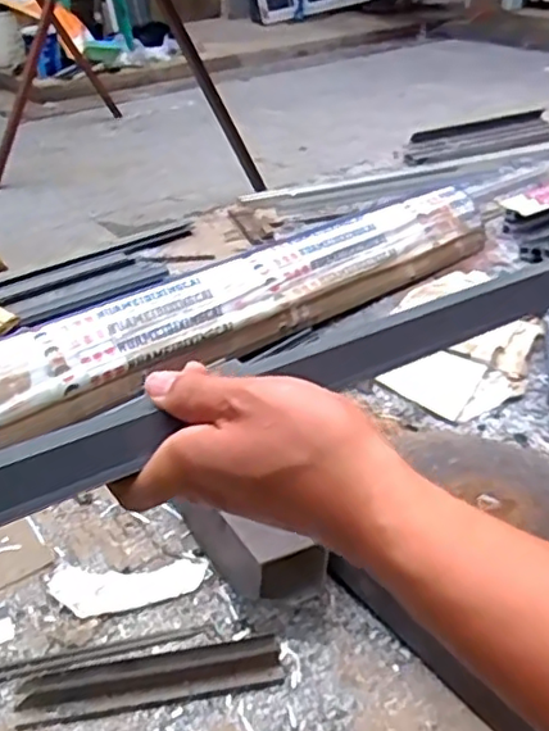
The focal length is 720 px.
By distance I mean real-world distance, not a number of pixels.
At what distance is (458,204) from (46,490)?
1.14 meters

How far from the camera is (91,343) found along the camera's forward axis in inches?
35.35

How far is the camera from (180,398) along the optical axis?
1.197 feet

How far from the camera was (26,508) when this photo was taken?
33.1 cm

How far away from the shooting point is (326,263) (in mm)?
1128

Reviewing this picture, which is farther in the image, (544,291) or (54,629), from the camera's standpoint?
(54,629)

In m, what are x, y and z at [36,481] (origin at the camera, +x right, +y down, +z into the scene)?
(-0.114, 0.055, 0.333)

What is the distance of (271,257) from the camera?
1.09 metres

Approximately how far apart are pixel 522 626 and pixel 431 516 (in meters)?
0.05

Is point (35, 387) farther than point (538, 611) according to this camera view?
Yes

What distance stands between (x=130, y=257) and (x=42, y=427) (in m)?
0.51

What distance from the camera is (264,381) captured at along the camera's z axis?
34.7 centimetres

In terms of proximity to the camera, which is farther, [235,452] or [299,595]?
[299,595]

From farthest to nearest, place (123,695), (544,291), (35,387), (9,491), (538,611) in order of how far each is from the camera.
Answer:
1. (35,387)
2. (123,695)
3. (544,291)
4. (9,491)
5. (538,611)

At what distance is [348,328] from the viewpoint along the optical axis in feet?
3.79

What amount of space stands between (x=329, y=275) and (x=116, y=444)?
0.80m

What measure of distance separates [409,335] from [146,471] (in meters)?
0.20

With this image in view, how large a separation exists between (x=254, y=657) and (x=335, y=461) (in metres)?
0.40

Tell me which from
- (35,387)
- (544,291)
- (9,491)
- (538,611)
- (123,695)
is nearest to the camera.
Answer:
(538,611)

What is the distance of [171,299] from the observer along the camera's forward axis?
98.3cm

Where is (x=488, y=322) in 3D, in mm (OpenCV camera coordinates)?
(142, -30, 517)

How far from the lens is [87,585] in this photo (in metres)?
0.71

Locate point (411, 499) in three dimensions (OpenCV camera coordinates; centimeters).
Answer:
(5.5, 5.6, 31.7)
